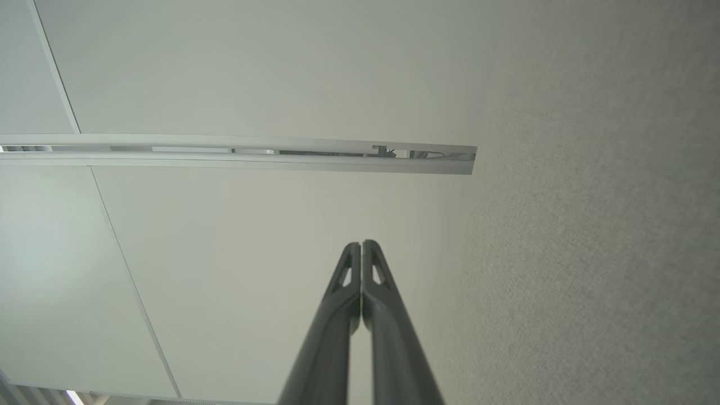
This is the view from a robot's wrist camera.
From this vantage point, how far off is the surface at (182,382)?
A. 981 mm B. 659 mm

A.

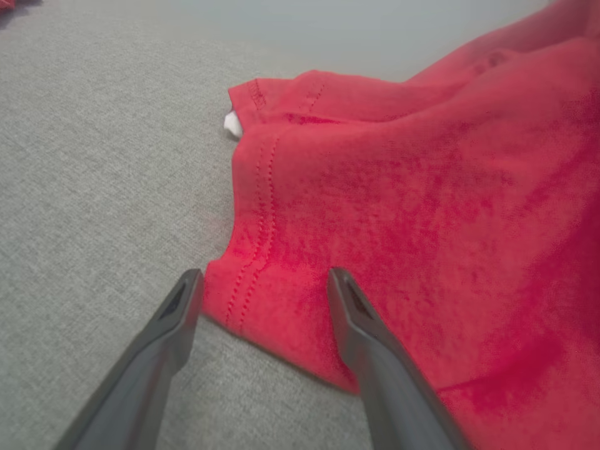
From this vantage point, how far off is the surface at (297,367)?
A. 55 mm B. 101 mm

B.

